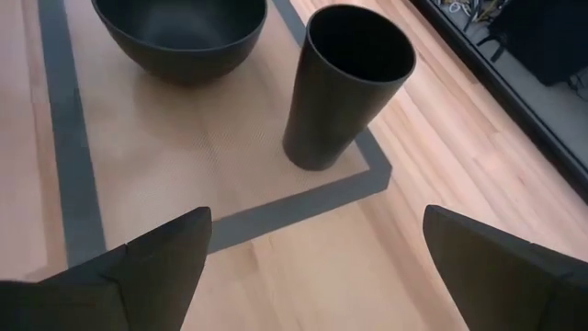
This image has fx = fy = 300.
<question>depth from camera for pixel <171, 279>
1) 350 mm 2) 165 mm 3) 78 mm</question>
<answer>3)</answer>
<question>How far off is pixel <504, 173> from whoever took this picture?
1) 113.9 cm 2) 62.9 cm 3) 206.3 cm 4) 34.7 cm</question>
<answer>4)</answer>
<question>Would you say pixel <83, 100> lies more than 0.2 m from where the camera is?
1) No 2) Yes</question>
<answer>2)</answer>
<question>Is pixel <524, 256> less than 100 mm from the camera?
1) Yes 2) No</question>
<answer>1)</answer>
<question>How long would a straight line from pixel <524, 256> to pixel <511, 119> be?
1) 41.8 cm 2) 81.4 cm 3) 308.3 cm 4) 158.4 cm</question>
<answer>1)</answer>
